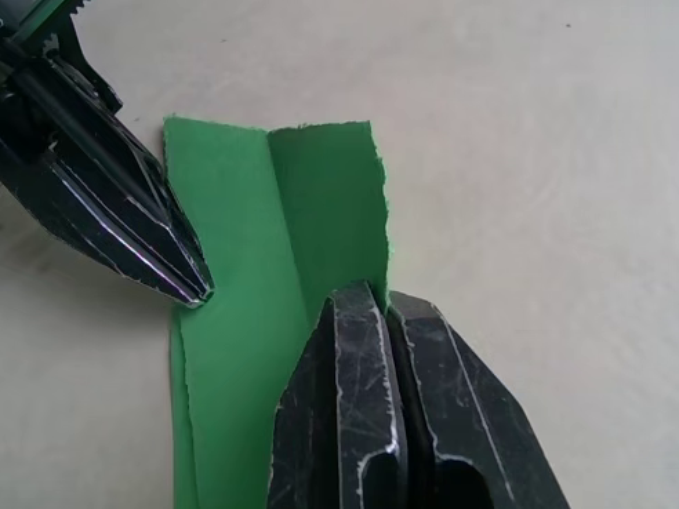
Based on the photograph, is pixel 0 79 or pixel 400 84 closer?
pixel 0 79

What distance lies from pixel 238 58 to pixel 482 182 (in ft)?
0.346

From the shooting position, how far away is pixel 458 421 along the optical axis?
6.3cm

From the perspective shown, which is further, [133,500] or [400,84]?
[400,84]

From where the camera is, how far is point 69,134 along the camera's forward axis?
0.444 ft

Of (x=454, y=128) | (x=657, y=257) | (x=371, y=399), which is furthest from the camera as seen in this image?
(x=454, y=128)

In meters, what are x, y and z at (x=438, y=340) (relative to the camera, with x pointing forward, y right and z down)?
(0.075, 0.014, 0.012)

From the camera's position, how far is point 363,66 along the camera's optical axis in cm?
17.6

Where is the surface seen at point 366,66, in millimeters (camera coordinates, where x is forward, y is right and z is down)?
(176, 9, -61)

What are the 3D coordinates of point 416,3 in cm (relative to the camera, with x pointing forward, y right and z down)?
(17.9, 2.6, -8.4)

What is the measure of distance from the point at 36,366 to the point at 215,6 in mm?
150

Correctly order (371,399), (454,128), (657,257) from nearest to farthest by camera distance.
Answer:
1. (371,399)
2. (657,257)
3. (454,128)

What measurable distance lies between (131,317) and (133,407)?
0.025 meters

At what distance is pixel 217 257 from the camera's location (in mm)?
151

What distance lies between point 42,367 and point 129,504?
50 millimetres

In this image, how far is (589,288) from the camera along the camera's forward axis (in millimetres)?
119

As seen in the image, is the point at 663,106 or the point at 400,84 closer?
the point at 663,106

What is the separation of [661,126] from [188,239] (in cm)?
12.1

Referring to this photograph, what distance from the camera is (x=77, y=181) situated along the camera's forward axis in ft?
0.446

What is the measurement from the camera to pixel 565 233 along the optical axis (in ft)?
0.417

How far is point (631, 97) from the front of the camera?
13.9cm

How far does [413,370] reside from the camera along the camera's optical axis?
6.9 centimetres
